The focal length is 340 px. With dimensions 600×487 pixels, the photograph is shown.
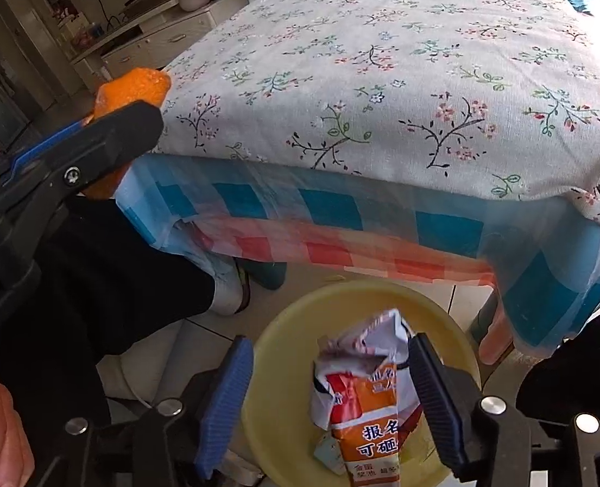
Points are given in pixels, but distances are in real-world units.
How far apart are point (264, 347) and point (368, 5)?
1.252 feet

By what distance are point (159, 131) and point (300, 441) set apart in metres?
0.361

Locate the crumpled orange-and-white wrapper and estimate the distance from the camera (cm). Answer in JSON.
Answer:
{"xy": [367, 412], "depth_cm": 12.0}

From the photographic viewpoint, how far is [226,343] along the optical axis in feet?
1.977

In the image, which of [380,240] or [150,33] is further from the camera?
[150,33]

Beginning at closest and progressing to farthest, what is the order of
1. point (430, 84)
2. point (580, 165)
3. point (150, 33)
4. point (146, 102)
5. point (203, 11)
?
1. point (146, 102)
2. point (580, 165)
3. point (430, 84)
4. point (203, 11)
5. point (150, 33)

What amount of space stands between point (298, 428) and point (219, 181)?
0.297 m

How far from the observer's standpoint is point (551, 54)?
0.159 m

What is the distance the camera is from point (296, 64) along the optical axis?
0.239 m

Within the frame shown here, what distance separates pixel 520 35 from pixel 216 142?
0.262 meters

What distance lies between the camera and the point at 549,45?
0.167m

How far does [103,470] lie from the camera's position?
0.185ft

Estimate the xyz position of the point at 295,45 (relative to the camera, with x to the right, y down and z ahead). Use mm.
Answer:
(-8, -182, 270)

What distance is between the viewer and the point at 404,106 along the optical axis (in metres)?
0.168

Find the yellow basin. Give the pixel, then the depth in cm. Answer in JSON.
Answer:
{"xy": [277, 358], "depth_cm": 33.0}

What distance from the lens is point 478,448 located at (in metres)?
0.059

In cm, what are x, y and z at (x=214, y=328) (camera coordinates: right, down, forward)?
(-17.1, 16.5, 62.9)

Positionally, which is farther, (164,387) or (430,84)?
(164,387)

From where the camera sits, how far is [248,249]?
44.9 cm

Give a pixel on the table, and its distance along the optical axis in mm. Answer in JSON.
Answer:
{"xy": [386, 59], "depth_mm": 204}
